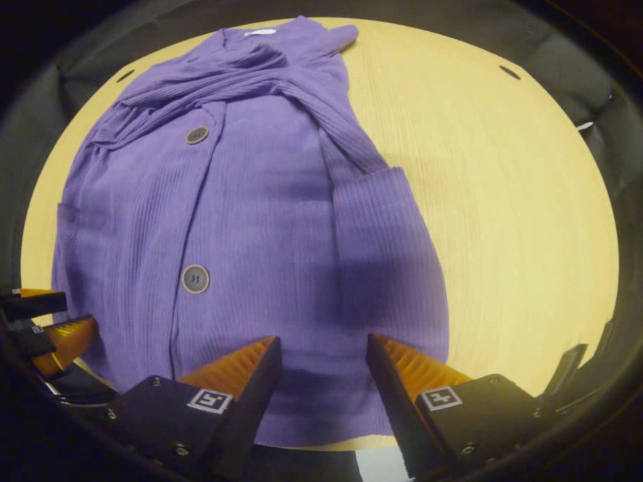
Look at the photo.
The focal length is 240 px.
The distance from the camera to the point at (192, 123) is 15.7 centimeters.
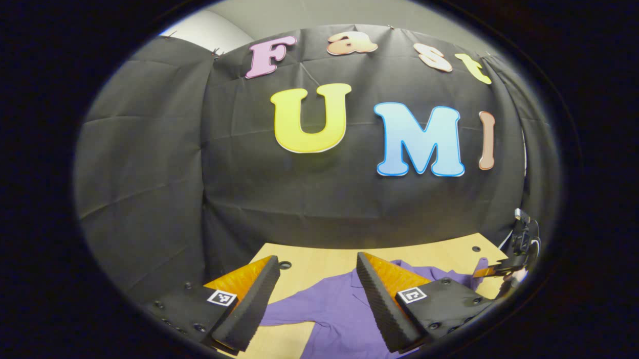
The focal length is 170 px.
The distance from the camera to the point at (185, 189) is 70.3 centimeters.
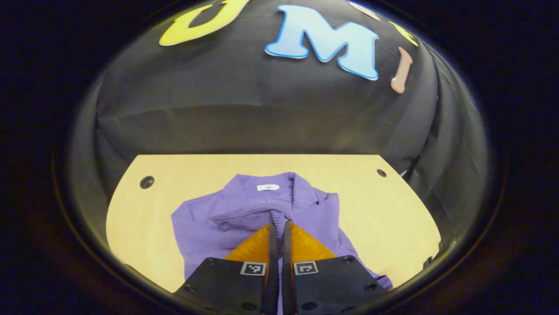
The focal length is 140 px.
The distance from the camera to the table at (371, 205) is 34.1 centimeters.
